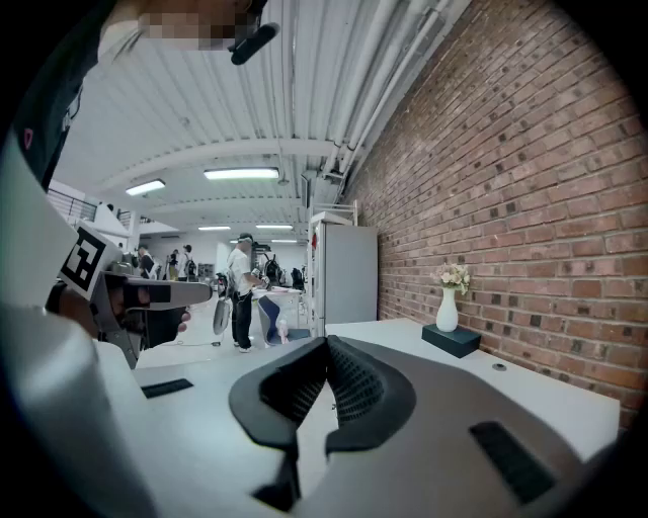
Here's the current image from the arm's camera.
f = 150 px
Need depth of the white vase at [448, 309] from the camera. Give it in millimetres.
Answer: ~601 mm
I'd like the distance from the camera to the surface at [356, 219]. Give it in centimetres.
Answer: ~201.4 cm
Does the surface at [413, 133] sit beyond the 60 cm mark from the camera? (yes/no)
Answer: yes
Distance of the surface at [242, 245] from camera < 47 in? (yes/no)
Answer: no
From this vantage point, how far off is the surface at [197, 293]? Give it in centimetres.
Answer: ~16.3 cm
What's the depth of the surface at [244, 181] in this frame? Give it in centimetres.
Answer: ~292.1 cm
